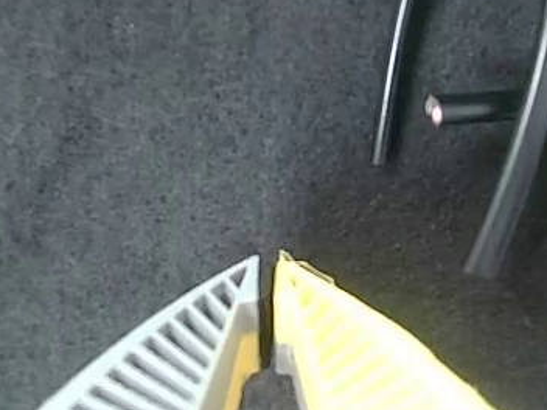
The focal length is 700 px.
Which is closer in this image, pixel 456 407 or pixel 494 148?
pixel 456 407

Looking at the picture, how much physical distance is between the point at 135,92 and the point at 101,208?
2.4cm

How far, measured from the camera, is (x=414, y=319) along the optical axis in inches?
5.13

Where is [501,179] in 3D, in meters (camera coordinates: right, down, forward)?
(0.036, -0.004, 0.111)

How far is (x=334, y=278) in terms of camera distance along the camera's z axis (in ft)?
0.431

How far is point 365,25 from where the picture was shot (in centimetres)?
11.9

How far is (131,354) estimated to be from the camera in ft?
0.330

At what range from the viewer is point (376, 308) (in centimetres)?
13.1

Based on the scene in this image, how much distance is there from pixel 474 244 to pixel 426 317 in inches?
0.65

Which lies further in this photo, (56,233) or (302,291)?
(56,233)

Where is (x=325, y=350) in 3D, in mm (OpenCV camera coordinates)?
(7, 21, 101)

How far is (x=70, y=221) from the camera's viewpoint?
13.9 cm

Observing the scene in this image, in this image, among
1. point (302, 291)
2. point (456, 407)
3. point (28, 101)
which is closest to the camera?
point (456, 407)

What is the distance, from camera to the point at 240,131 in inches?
5.04

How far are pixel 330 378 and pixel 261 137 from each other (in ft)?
0.160

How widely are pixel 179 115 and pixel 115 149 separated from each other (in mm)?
14

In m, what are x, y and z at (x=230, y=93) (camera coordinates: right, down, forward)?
(-0.008, -0.020, 0.127)

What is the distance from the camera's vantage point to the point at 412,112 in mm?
121

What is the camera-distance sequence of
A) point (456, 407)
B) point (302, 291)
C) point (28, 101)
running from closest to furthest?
1. point (456, 407)
2. point (302, 291)
3. point (28, 101)

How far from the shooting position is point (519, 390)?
130mm

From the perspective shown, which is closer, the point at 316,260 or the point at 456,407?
the point at 456,407

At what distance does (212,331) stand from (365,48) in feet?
0.177
